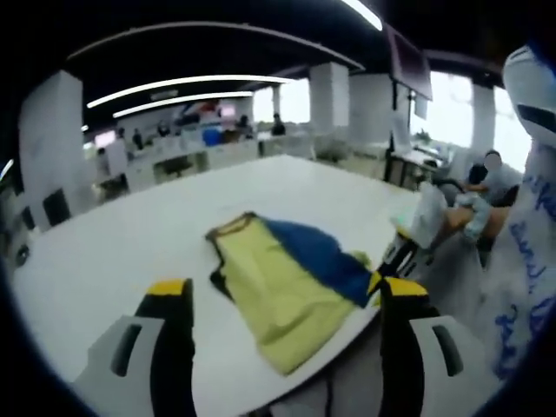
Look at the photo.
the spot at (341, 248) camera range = 443 millimeters
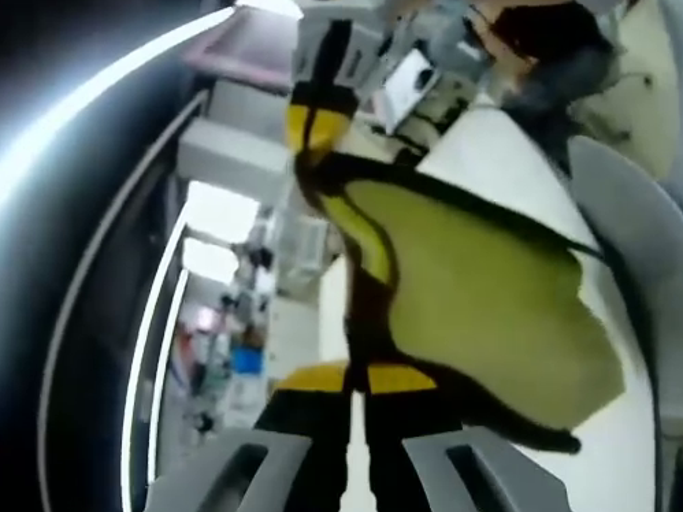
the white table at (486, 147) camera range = 685 millimeters
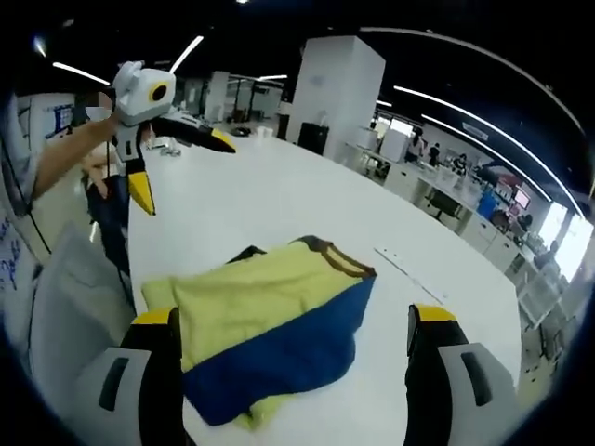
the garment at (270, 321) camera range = 292 millimeters
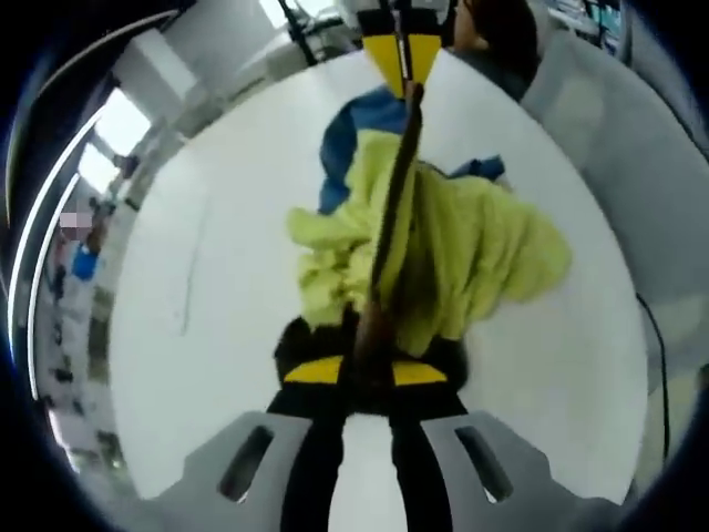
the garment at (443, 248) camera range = 153 millimeters
